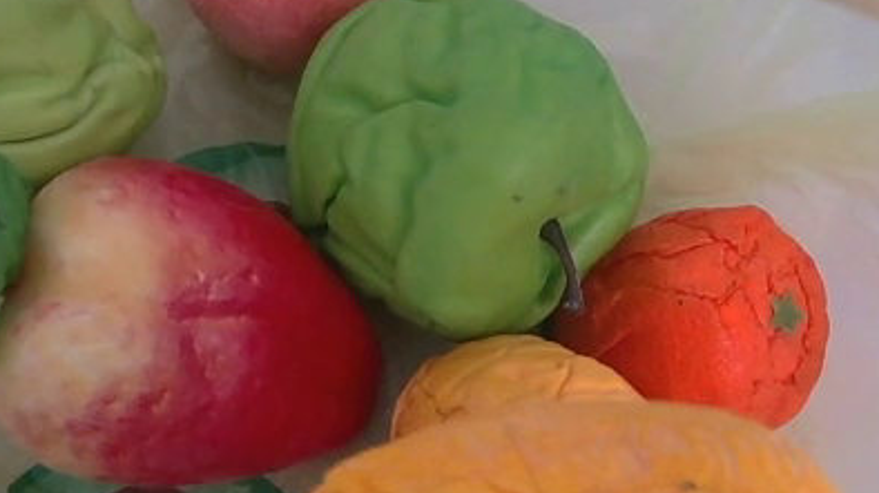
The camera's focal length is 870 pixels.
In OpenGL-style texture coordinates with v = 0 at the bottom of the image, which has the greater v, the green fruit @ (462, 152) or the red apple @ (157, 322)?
The green fruit.
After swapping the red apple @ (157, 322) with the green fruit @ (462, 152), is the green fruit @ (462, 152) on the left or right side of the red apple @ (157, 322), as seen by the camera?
Left.
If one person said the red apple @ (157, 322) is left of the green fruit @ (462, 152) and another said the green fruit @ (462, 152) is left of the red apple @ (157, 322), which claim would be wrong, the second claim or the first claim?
The second claim.
